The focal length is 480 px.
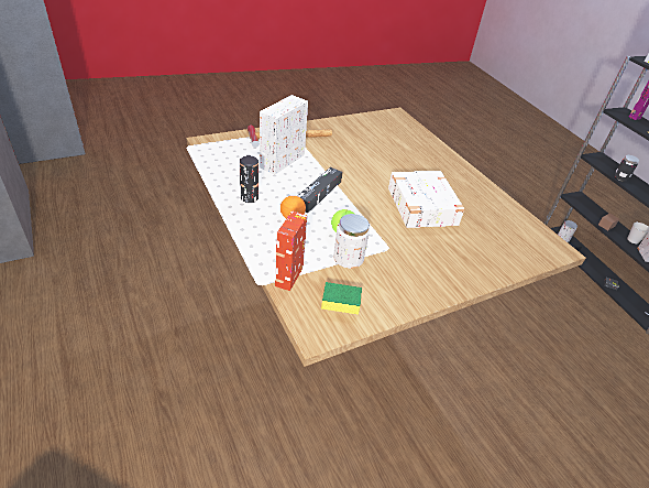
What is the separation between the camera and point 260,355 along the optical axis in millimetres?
2012

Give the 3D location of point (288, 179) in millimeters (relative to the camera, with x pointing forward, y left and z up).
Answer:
(1526, 113, 207)

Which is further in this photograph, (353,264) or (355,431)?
(355,431)

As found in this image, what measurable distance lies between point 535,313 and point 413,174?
1.257 meters

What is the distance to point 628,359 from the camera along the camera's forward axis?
2.163 metres

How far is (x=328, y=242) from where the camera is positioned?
4.301 feet

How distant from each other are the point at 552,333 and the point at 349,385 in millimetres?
1034

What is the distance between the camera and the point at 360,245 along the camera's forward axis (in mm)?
1188

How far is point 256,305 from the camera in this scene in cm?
221.3

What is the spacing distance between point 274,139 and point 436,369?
3.952 feet

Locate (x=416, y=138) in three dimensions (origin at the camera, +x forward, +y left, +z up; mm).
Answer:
(1809, -348, 401)

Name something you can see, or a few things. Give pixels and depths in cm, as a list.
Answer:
- jar [351,240]: 117.4 cm
- can [249,179]: 135.2 cm
- box [320,188]: 142.9 cm

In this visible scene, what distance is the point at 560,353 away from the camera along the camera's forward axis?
2158mm

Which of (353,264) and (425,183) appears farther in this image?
(425,183)

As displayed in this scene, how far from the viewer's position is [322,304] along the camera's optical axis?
1.119m

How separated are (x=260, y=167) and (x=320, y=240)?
0.392m

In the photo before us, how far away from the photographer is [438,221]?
1.398m
